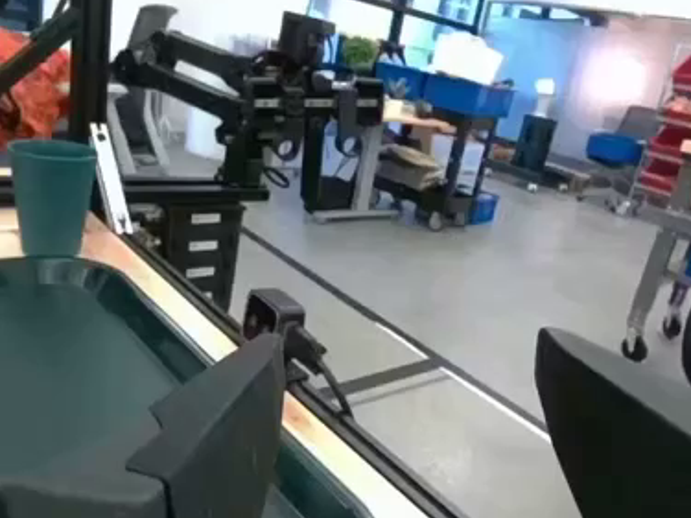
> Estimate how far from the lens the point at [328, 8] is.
The camera is 492.7 centimetres from the point at [328, 8].
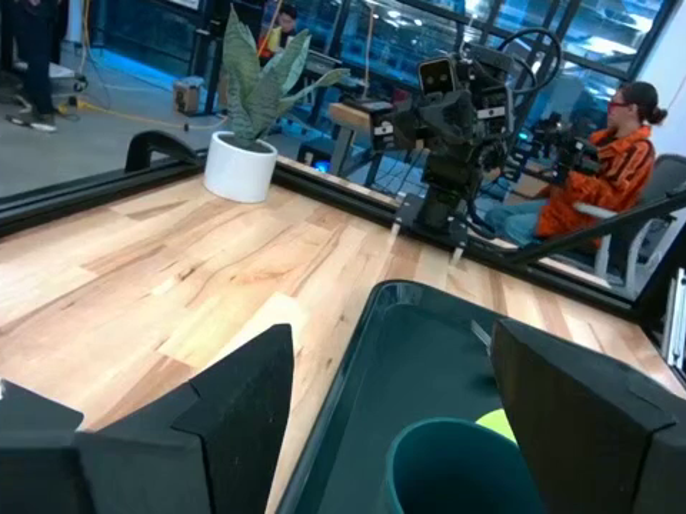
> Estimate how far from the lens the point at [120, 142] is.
The camera is 357.1 centimetres from the point at [120, 142].
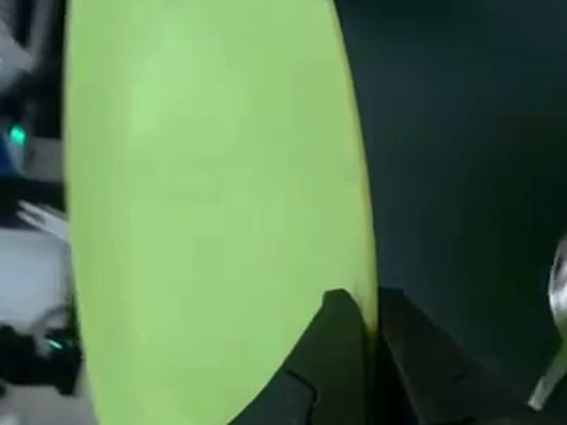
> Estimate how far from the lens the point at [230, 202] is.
The camera is 16.8 centimetres from the point at [230, 202].
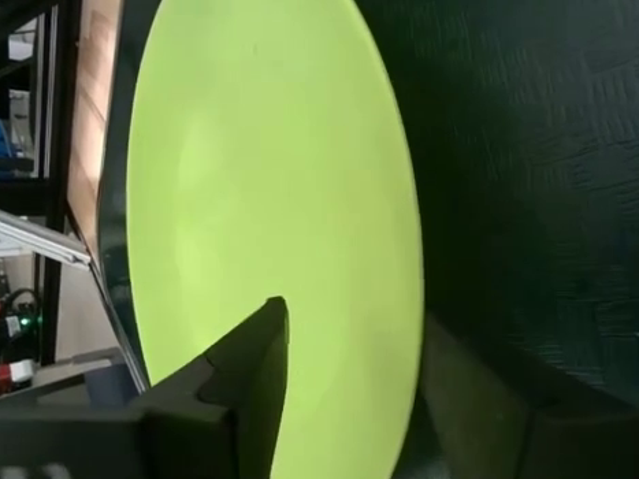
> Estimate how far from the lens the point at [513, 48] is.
The camera is 12.0 centimetres from the point at [513, 48].
